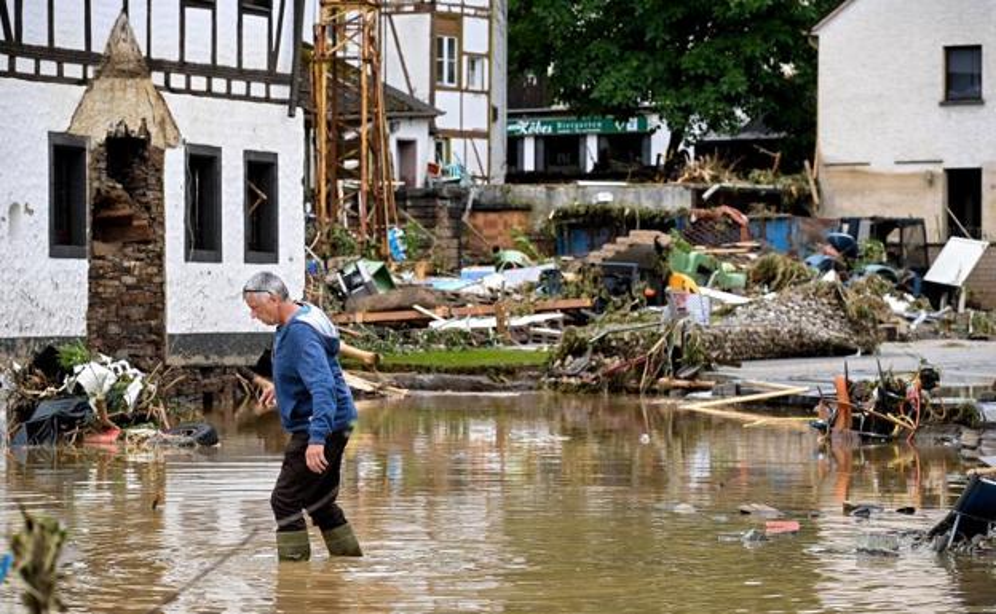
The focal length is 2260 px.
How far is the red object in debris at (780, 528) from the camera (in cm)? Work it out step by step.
Endpoints: (764, 528), (800, 525)
True size: about 23.2 cm
Size in the image = sqrt((800 - 764)^2 + (528 - 525)^2) = 36 px
Distance = focal length * true size / size in the image = 2260 * 23.2 / 36 = 1456.4 cm
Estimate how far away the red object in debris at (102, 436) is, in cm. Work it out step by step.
Endpoints: (82, 440), (121, 434)
True size: about 36.8 cm
Size in the image = sqrt((121 - 82)^2 + (440 - 434)^2) = 39 px
Distance = focal length * true size / size in the image = 2260 * 36.8 / 39 = 2132.5 cm
